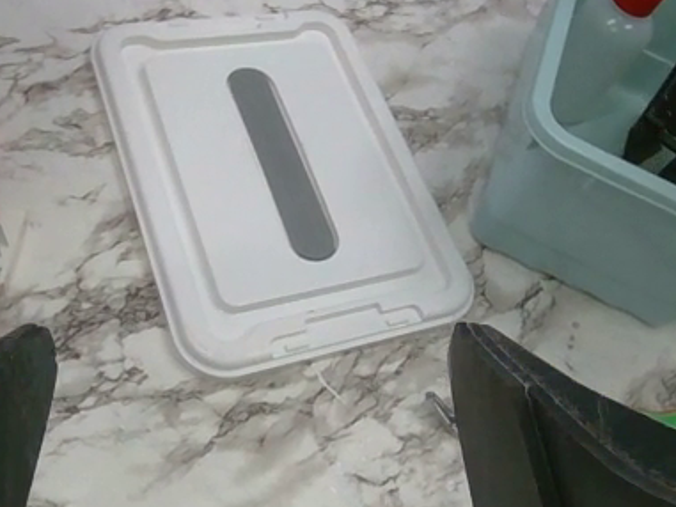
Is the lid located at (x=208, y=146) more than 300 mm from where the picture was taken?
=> yes
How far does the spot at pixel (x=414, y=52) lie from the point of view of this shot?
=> 669 mm
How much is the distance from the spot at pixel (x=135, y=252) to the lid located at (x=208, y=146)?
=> 95 mm
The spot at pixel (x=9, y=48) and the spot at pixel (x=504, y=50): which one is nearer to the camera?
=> the spot at pixel (x=9, y=48)
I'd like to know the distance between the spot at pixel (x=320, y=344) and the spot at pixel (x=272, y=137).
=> 163 mm
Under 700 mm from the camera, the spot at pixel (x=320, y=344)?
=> yes
